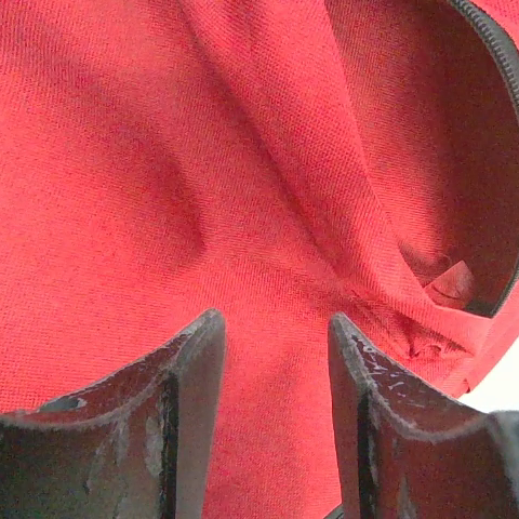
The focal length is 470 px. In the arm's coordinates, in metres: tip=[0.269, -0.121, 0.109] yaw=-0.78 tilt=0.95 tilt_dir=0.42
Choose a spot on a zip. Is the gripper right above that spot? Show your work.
Zip: pixel (497, 42)
Where the gripper would land: (229, 302)
Offset right in the picture ≈ 0.046 m
Offset up in the picture ≈ 0.079 m
Picture right, in the arm's axes = (cos(yaw), sin(yaw)) = (cos(-0.78), sin(-0.78)) = (0.711, -0.703)
Picture up, in the arm's axes = (-sin(yaw), cos(yaw)) = (0.703, 0.711)
Move = offset right * picture right + offset up * picture up = 0.046 * (0.711, -0.703) + 0.079 * (0.703, 0.711) = (0.088, 0.024) m
Goal = tip + move = (0.269, -0.121) + (0.088, 0.024) = (0.357, -0.097) m
Distance to move = sqrt(0.088^2 + 0.024^2) = 0.091 m
Lined up (within 0.02 m)? 0.091 >= 0.02, so no
